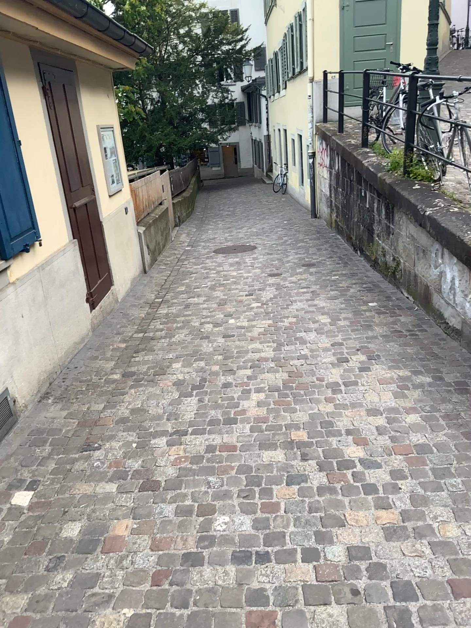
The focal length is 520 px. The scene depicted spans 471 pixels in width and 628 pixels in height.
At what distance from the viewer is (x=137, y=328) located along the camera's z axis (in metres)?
4.91

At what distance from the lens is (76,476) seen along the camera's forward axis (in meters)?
2.65

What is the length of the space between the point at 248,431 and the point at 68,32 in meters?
3.42

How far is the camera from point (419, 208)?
436 cm

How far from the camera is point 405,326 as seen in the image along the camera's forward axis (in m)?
4.28

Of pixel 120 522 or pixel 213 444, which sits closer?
pixel 120 522

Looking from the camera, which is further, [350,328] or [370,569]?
[350,328]

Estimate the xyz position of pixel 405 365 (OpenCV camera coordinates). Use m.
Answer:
(1.17, 0.40, 3.59)

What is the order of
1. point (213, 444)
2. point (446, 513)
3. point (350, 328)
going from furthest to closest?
point (350, 328) → point (213, 444) → point (446, 513)

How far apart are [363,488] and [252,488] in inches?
19.8

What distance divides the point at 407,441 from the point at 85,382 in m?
2.25

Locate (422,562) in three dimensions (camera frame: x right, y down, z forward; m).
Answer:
(0.69, 0.94, 1.93)

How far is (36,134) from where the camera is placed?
3.98 m

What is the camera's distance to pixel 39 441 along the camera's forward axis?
9.88 feet

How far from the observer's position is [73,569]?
2031mm

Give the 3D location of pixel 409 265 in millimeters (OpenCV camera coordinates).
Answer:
(1557, -375, 4648)

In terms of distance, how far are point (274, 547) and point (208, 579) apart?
29 centimetres

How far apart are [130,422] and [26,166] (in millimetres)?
1954

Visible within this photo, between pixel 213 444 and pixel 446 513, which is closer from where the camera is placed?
pixel 446 513

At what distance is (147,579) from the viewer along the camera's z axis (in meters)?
1.95

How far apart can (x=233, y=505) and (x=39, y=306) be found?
213cm

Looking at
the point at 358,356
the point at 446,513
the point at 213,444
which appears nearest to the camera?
the point at 446,513

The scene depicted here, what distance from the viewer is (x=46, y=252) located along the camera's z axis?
3.96 m
